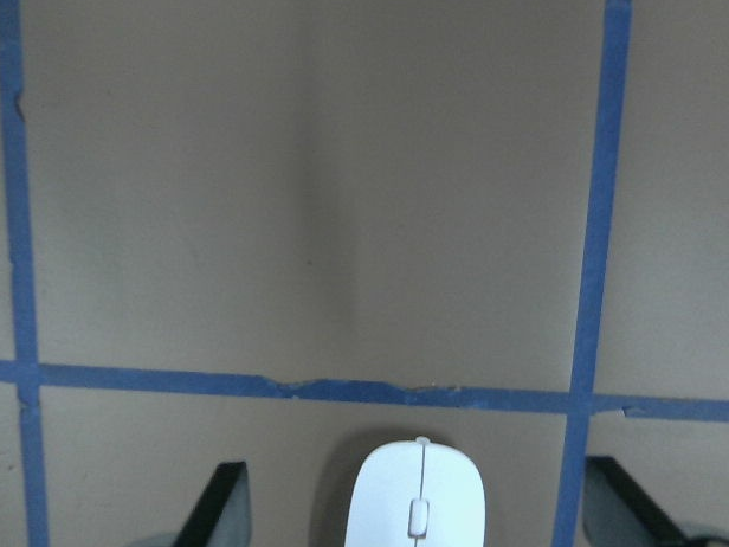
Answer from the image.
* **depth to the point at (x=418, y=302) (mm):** 228
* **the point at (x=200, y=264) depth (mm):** 227
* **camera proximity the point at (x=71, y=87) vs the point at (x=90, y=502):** point at (x=71, y=87)
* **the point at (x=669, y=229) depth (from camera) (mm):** 219
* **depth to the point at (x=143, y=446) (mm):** 243
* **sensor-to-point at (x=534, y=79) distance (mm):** 210
